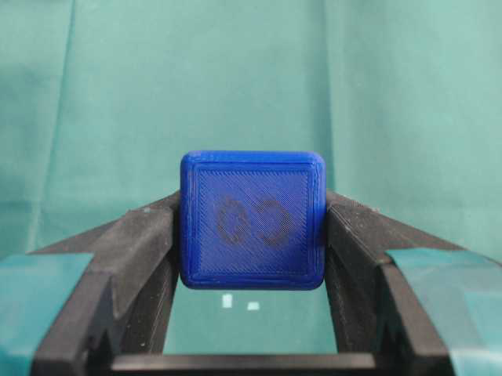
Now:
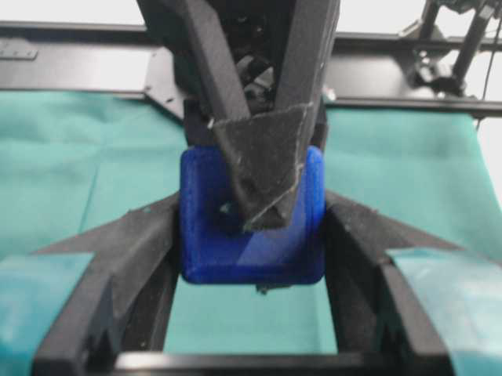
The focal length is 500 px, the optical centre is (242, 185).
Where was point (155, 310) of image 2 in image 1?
on the gripper
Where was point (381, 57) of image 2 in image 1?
out of view
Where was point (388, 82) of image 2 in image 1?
out of view
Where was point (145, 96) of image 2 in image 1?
out of view
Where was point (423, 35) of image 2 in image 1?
out of view
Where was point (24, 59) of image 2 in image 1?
out of view
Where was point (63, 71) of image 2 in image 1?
out of view
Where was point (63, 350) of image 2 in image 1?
on the gripper
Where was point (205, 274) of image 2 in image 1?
moved
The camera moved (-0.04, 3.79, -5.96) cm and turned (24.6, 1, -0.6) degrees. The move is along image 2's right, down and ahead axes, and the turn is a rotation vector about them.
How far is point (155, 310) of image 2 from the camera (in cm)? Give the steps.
In image 1: it moves with the camera, so can't triangulate
Depth ≈ 13.5 cm
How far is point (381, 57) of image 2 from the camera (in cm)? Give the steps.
In image 1: out of view, so can't triangulate
Depth ≈ 74.7 cm
